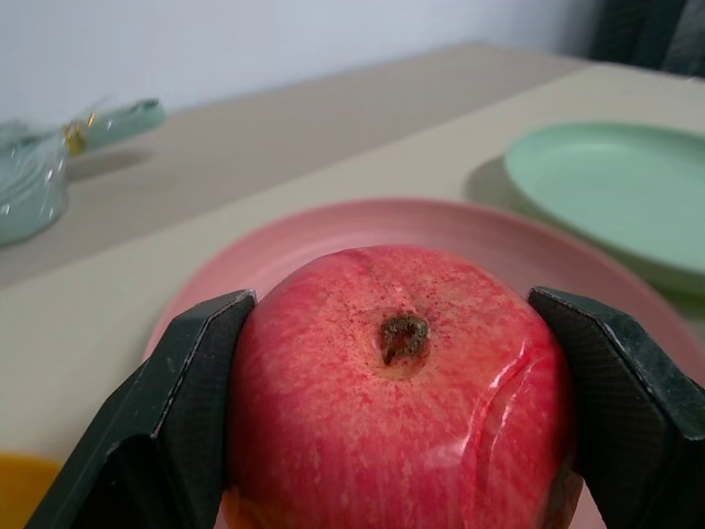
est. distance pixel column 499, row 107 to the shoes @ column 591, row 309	Shoes not visible.
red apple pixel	column 399, row 386
